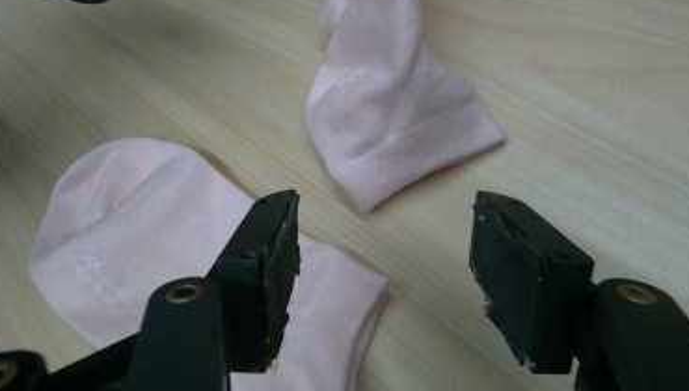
Can you tell me which is farther away, pixel (129, 129) or pixel (13, 17)? pixel (13, 17)
What depth would a depth sensor at the camera report for pixel (159, 92)? Report lengths in mm. 218 millimeters
Seen from the camera, which is farther off, pixel (358, 317) or pixel (40, 337)? pixel (40, 337)
how far away is pixel (570, 75) from the camera in this shot
Report lengths in mm. 160 millimeters
How far away from the viewer does pixel (58, 62) sit? Report lengths in mm. 252 millimeters
If you stretched a string from pixel (58, 62) straight to pixel (358, 317), how long would it be? Report lengths in mm. 246 millimeters
